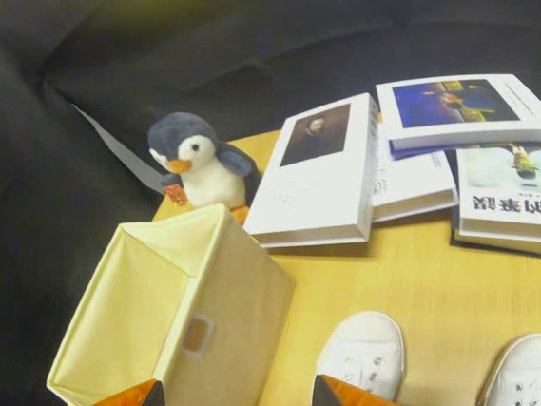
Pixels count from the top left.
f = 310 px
The table at (427, 286) is how far from the camera? I need it in centimetres.
Answer:
29.7 centimeters
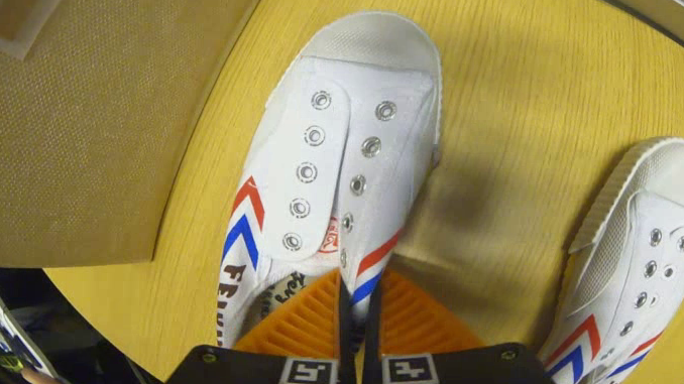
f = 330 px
The wooden table at (532, 68) is how far from the camera? I need it in centimetres.
Answer:
15.2 centimeters
